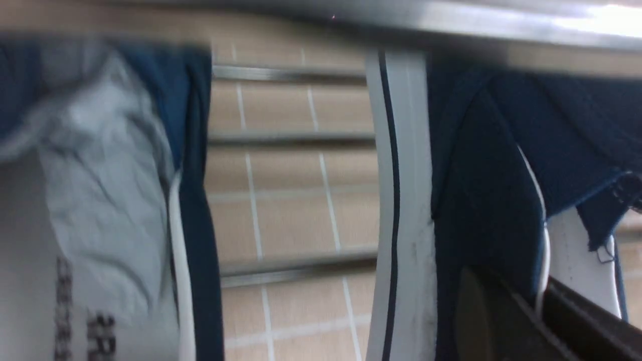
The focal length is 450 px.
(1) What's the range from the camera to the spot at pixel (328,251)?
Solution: 27.4 cm.
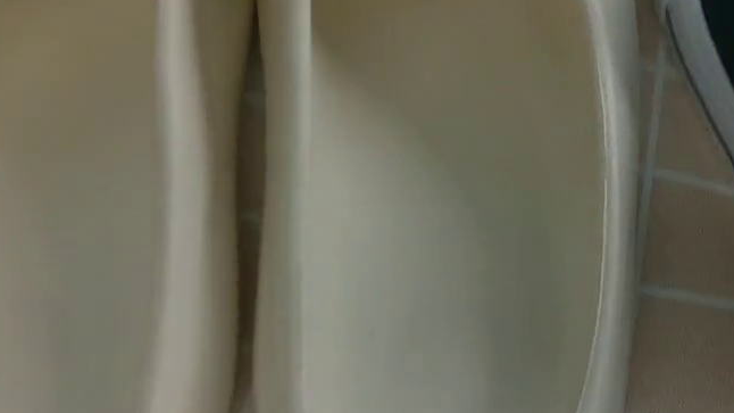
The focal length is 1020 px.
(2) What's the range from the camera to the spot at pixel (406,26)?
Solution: 29.8 cm.
